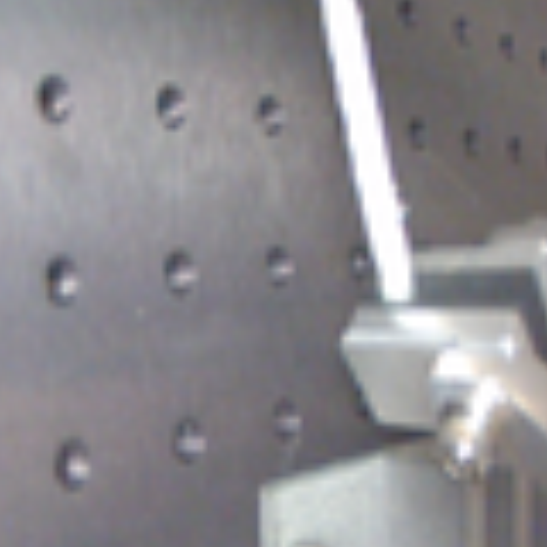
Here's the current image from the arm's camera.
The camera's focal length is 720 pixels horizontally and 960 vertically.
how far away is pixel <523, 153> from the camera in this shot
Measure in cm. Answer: About 22.3 cm.
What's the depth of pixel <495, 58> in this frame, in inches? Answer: About 8.5 in.
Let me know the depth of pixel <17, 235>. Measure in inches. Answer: About 4.7 in.
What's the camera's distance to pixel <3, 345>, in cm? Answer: About 11.6 cm.
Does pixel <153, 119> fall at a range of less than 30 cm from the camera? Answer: Yes.
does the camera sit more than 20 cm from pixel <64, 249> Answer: No.
